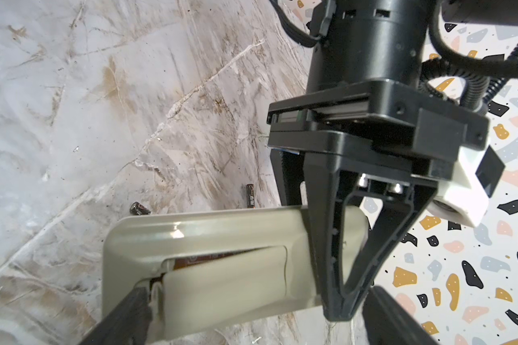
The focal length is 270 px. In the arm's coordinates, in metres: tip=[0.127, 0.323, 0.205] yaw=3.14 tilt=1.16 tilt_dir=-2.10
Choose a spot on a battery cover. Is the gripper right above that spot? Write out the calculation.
Battery cover: pixel (225, 284)
Where the gripper would land: (211, 300)
Offset right in the picture ≈ 0.005 m
Offset up in the picture ≈ 0.005 m
Picture right, in the arm's axes = (cos(yaw), sin(yaw)) = (cos(3.14), sin(3.14)) = (-1.000, 0.002)
Picture up, in the arm's axes = (-sin(yaw), cos(yaw)) = (-0.002, -1.000)
Move = offset right × picture right + offset up × picture up = 0.005 × (-1.000, 0.002) + 0.005 × (-0.002, -1.000) = (-0.005, -0.005) m
New position = tip + move = (0.127, 0.323) + (-0.005, -0.005) = (0.122, 0.318) m
Distance to move = √((-0.005)² + (-0.005)²) = 0.007 m
Lined up (within 0.02 m)? 0.007 < 0.02, so yes
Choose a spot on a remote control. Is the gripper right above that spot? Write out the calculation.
Remote control: pixel (212, 229)
Where the gripper would land: (211, 300)
Offset right in the picture ≈ -0.005 m
Offset up in the picture ≈ 0.024 m
Picture right, in the arm's axes = (cos(yaw), sin(yaw)) = (cos(3.14), sin(3.14)) = (-1.000, 0.002)
Picture up, in the arm's axes = (-sin(yaw), cos(yaw)) = (-0.002, -1.000)
Move = offset right × picture right + offset up × picture up = -0.005 × (-1.000, 0.002) + 0.024 × (-0.002, -1.000) = (0.005, -0.024) m
New position = tip + move = (0.127, 0.323) + (0.005, -0.024) = (0.132, 0.299) m
Distance to move = √(0.005² + (-0.024)²) = 0.025 m
Lined up (within 0.02 m)? 0.025 ≥ 0.02, so no
